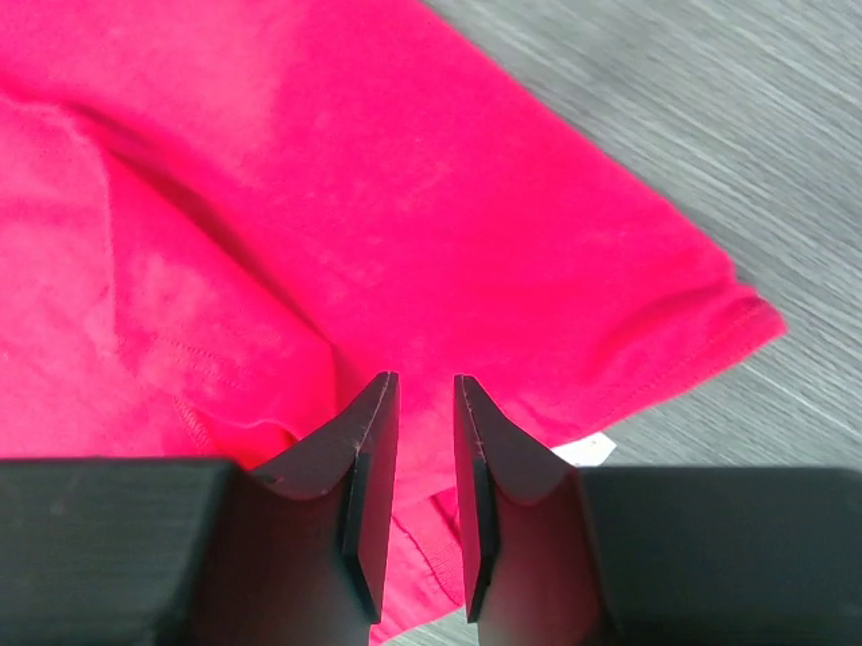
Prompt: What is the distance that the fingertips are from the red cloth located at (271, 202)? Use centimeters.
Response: 10.5 centimeters

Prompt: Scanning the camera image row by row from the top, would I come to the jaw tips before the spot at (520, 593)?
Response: yes

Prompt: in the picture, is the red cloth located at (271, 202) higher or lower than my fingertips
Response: higher

